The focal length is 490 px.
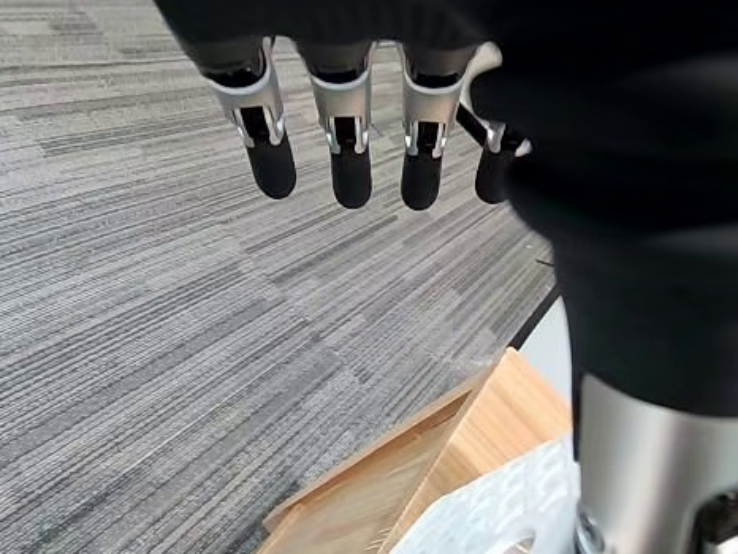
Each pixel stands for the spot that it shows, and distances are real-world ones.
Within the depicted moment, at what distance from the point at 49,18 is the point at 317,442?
835 millimetres

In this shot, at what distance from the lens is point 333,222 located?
36.26 inches

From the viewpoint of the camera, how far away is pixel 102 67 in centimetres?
87.9

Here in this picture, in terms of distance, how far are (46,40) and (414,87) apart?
941mm

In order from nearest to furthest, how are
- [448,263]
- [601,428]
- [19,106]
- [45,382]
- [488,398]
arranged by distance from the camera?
[601,428] < [488,398] < [45,382] < [19,106] < [448,263]

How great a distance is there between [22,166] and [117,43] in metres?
0.34

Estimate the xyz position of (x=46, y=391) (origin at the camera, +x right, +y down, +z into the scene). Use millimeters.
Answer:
(-344, 124, 559)

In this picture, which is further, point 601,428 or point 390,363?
point 390,363

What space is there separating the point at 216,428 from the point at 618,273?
62.7 cm

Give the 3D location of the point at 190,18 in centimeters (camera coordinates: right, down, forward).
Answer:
(-3.0, -4.3, 8.7)

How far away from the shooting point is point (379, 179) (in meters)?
1.06

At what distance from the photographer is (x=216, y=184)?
85.0 centimetres

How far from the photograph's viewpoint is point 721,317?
0.188 ft

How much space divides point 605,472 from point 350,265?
806 mm

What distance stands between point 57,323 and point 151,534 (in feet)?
0.87

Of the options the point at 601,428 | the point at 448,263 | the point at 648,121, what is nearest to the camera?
the point at 648,121

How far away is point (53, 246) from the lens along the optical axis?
2.169ft

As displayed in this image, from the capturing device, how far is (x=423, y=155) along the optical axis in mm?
173

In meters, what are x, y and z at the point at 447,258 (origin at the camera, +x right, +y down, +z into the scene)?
(0.163, -0.038, 1.016)

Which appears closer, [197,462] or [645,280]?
[645,280]

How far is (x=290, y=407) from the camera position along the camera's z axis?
2.227 ft

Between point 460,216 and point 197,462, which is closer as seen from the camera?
point 197,462

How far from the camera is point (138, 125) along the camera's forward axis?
84.4 centimetres
